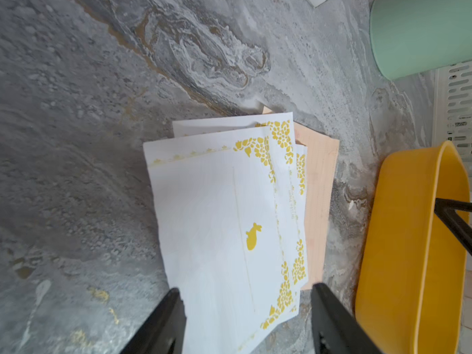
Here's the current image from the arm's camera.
range to the stationery paper near <221, 216> from gripper tips	60 mm.
